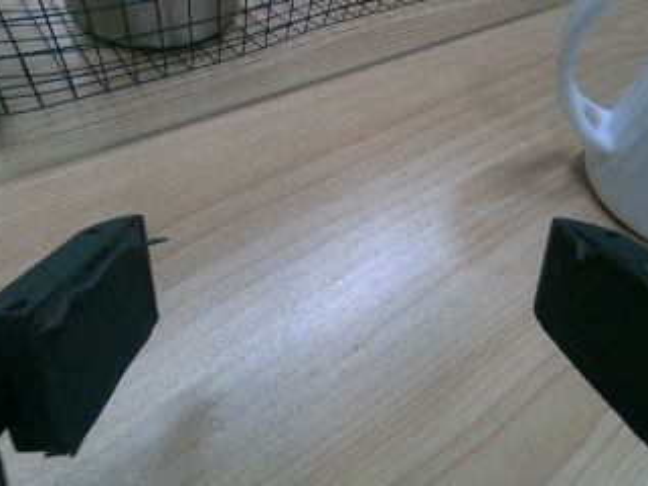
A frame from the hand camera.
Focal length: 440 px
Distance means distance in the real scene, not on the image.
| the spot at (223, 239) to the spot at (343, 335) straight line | 0.056 m |
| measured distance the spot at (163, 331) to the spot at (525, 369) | 0.123 m |
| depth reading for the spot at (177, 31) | 0.210 m |
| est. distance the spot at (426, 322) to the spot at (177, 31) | 0.177 m |
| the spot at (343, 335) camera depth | 0.150 m |
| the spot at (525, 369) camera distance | 0.152 m |
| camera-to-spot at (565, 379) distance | 0.152 m |
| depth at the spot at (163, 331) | 0.141 m |
